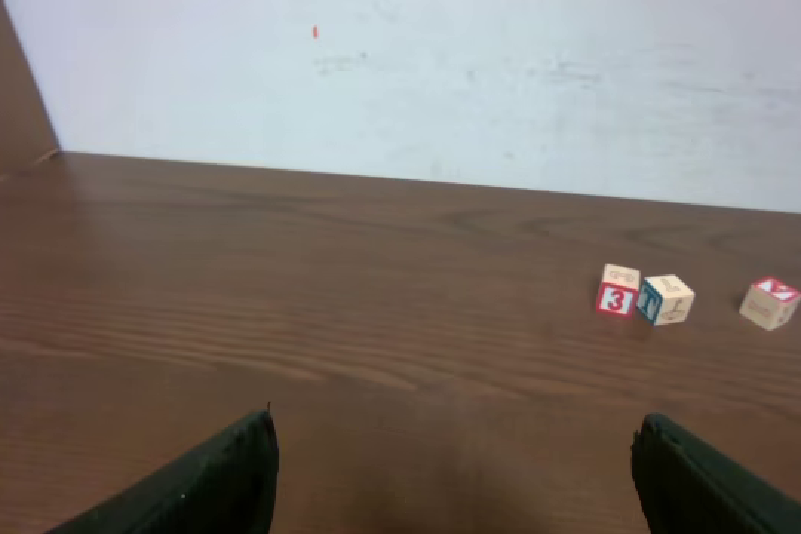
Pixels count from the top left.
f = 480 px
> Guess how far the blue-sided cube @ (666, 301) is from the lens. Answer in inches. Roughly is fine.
The blue-sided cube @ (666, 301) sits about 15 inches away.
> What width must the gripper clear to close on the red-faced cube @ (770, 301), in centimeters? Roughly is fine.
Looks like 4 centimeters.
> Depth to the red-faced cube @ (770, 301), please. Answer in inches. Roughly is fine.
Approximately 15 inches.
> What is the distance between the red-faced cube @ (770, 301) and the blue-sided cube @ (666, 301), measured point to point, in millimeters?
About 91 millimeters.
